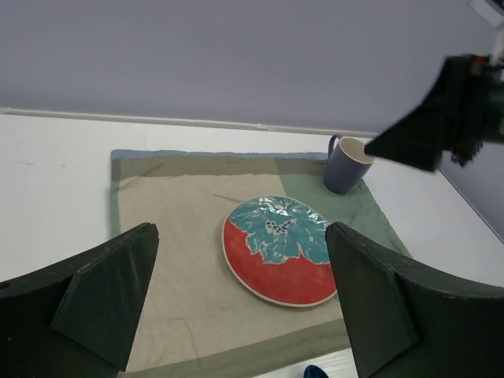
If you measured the purple-grey mug near (349, 164) with a tape, what would you get along its longest side? Answer: 0.118 meters or so.
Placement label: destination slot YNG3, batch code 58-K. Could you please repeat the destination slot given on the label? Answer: YNG3
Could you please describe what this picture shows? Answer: A robot's wrist or gripper camera looks down at a white table with a beige and green cloth, a red and pale blue plate and a purple-grey mug, while another dark gripper-like shape reaches in from the right.
Is the purple-grey mug near (349, 164)'s width under 0.05 meters? Answer: no
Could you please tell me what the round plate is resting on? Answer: The plate is resting on a beige and green cloth.
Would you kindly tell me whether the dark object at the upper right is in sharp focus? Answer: No, it looks blurry.
